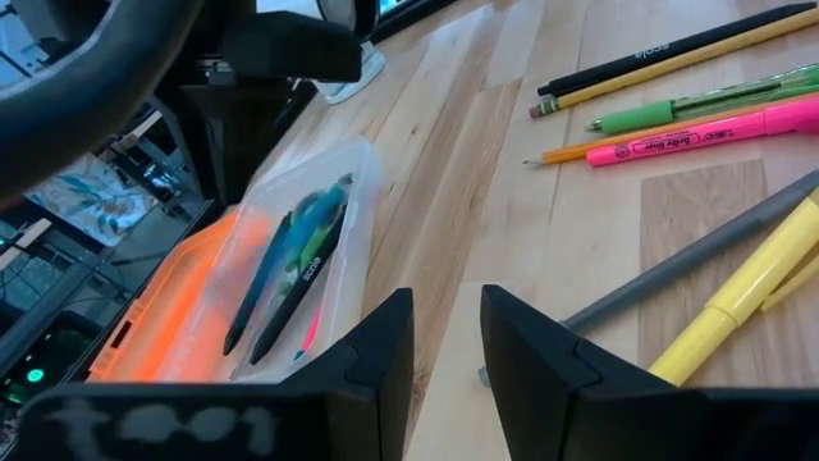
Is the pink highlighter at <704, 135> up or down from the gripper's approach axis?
up
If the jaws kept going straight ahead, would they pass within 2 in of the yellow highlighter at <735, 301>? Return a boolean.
false
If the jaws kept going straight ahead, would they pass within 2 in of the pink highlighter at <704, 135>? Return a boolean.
false
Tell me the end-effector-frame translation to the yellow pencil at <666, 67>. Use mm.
138 mm right, then 65 mm up, then 164 mm forward
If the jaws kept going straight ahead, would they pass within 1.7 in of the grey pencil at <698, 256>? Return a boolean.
false
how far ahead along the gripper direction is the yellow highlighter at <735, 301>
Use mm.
23 mm
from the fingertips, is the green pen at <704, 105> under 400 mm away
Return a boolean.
true
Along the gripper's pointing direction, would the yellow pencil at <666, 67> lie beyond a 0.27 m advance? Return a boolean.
false
